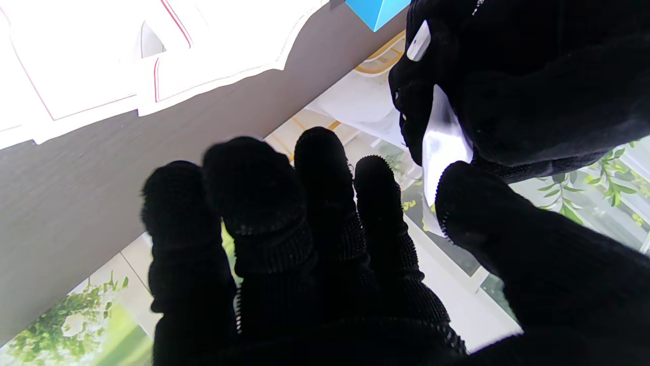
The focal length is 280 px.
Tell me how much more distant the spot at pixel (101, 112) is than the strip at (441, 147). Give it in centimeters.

12.1 cm

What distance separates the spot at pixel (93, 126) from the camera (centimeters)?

23.0 cm

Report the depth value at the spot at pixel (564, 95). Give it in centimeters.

7.0 cm

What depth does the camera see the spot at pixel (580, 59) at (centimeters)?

7.1 cm

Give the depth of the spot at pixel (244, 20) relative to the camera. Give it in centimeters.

20.6 cm

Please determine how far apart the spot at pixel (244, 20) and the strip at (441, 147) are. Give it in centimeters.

18.3 cm

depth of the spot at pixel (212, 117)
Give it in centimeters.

35.6 cm

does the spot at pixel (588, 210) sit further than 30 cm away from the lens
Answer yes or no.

Yes

